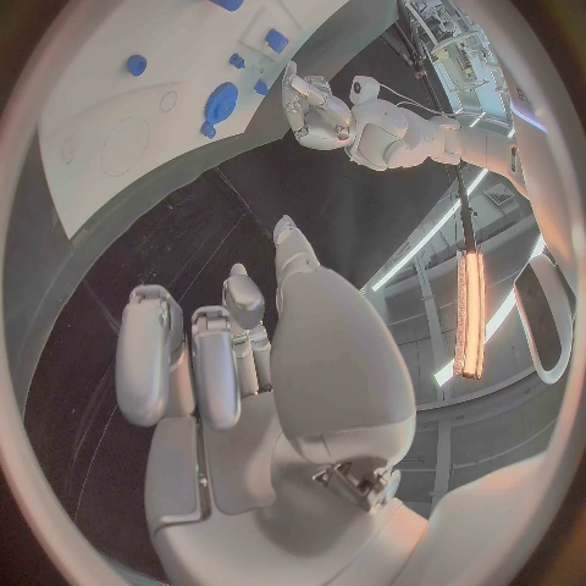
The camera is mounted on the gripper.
The spot at (363, 266) appears at a camera distance of 128 centimetres.
The distance from the camera to the spot at (278, 144) is 88 centimetres.
Looking at the spot at (184, 143) and the spot at (420, 340), the camera sits closer to the spot at (184, 143).
The spot at (321, 231) is at a depth of 117 centimetres.
Looking through the camera, the spot at (424, 333) is about 215 centimetres away.
Relative to the camera, the spot at (270, 123) sits at a depth of 43 centimetres.
